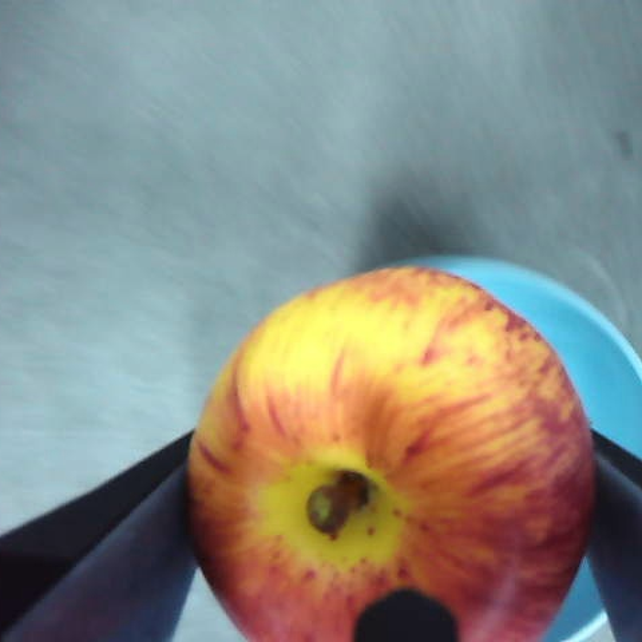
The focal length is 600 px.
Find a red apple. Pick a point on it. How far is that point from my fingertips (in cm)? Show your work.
Where the fingertips would meet: at (396, 435), depth ≈ 13.4 cm
Red apple: at (393, 462), depth ≈ 8.3 cm
Ahead = object depth − fingertip depth = 8.3 − 13.4 = -5.1 cm
Right of the fingertips ≈ 0.0 cm
Down from the fingertips ≈ -0.6 cm
Distance = √(ahead² + right² + down²) = √((-5.1)² + 0.0² + (-0.6)²) = 5.1 cm
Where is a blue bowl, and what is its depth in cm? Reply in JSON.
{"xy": [601, 353], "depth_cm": 18.0}
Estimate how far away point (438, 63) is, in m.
0.223
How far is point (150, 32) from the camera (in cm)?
22.5
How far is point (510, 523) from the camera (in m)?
0.082
